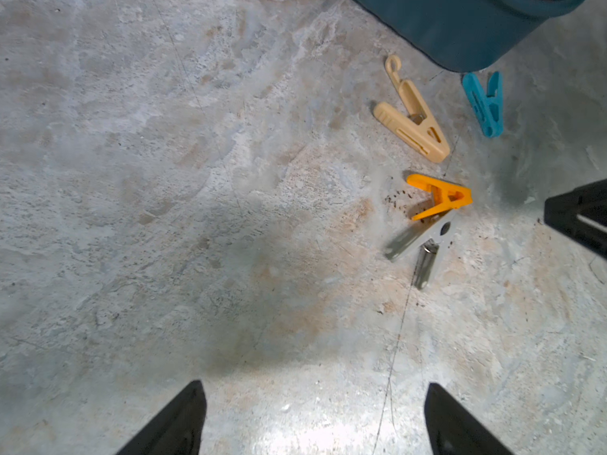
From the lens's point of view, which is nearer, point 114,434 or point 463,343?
point 114,434

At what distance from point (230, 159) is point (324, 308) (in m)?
0.104

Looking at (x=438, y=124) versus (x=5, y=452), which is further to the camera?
(x=438, y=124)

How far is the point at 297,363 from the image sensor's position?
0.156 meters

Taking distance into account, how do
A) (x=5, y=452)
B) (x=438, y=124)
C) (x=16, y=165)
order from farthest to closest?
(x=438, y=124) → (x=16, y=165) → (x=5, y=452)

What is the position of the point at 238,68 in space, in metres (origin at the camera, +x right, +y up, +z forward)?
(-0.042, 0.098, 0.183)

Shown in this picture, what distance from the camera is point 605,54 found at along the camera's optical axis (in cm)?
24.1

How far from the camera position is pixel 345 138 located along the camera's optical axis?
0.186 metres

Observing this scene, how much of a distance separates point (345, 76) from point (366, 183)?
0.075 metres

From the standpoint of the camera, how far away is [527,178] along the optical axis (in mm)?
205

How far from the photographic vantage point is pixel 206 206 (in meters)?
0.164

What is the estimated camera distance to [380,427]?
157 mm

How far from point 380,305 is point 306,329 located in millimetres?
49

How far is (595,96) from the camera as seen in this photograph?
23.0cm

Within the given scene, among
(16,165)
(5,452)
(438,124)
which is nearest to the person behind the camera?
(5,452)

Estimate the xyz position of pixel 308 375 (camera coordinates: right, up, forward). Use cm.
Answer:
(0.3, -8.1, 15.6)

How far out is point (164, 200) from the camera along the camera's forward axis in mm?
161

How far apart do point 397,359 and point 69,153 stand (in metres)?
0.223

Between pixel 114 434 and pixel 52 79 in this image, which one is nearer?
pixel 114 434

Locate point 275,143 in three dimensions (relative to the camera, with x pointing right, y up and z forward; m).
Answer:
(-0.018, 0.050, 0.178)

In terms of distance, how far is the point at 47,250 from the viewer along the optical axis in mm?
148

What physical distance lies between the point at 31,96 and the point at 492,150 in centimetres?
30.2

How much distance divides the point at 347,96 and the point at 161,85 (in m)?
0.121
